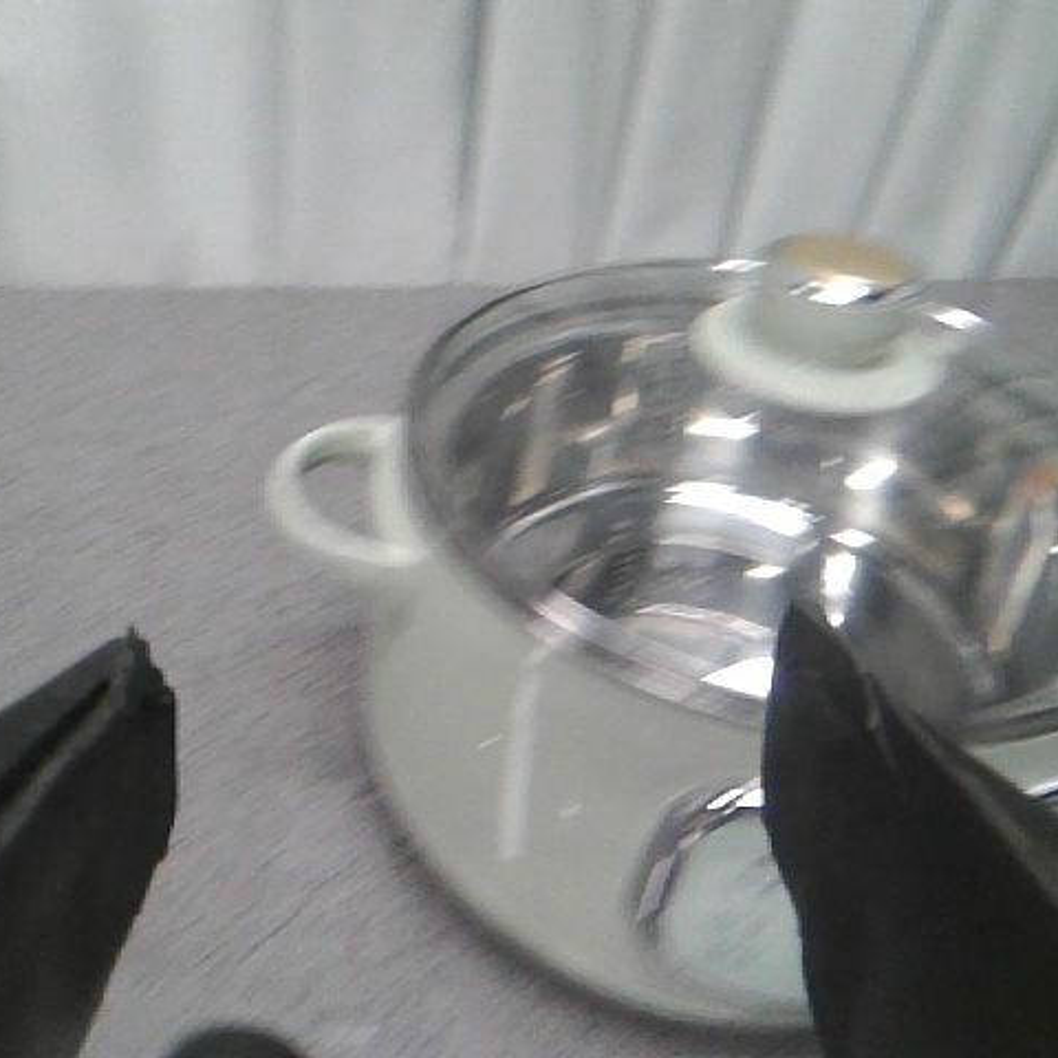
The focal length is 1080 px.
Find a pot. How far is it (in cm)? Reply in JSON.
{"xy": [525, 629], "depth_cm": 26.4}
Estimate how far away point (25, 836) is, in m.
0.079
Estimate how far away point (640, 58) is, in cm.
65.3
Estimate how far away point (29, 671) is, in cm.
41.0
